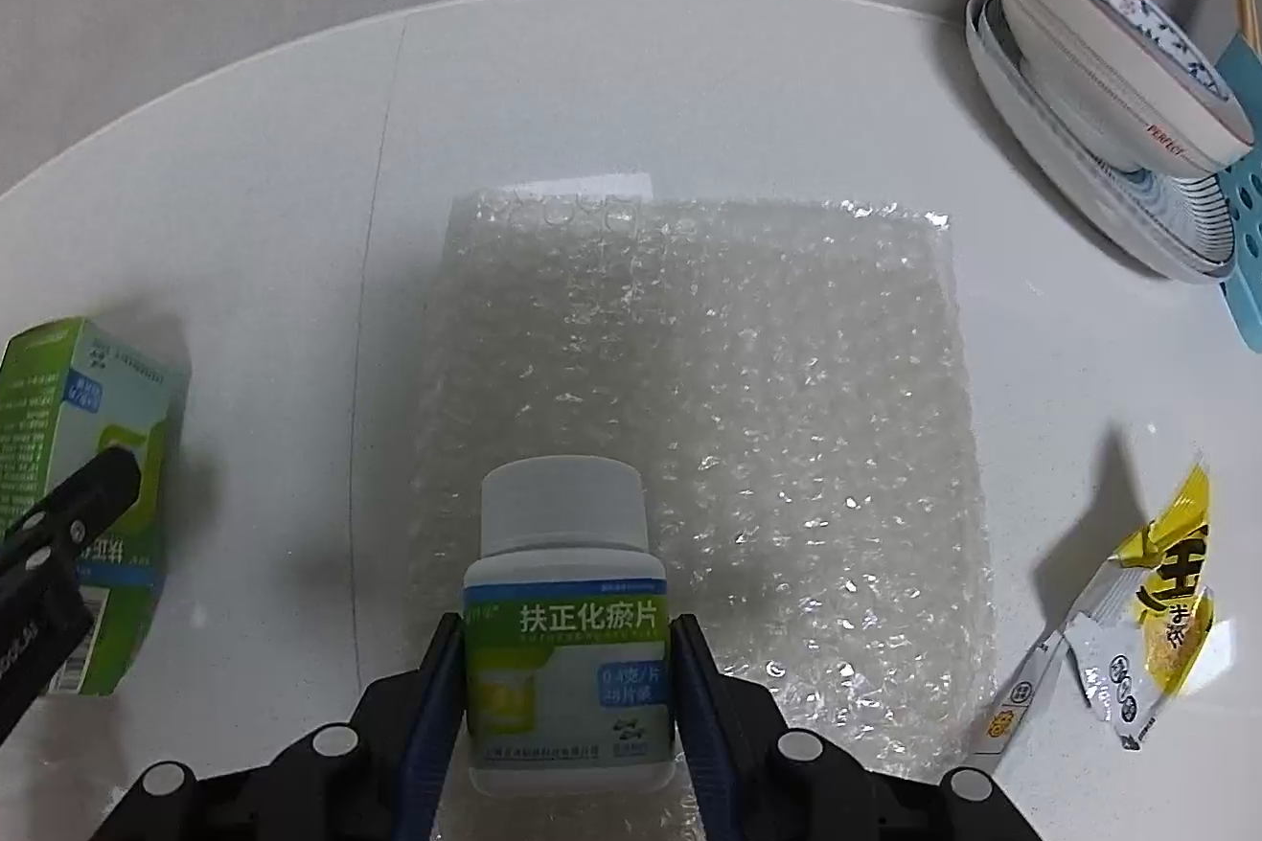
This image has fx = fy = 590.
Which is at a greater distance from the camera, the white pill bottle at [567, 582] or the bubble wrap at [769, 357]?
The bubble wrap.

width check, the white pill bottle at [567, 582] vs 9.2 centimeters: is it wider
(Y/N)
N.

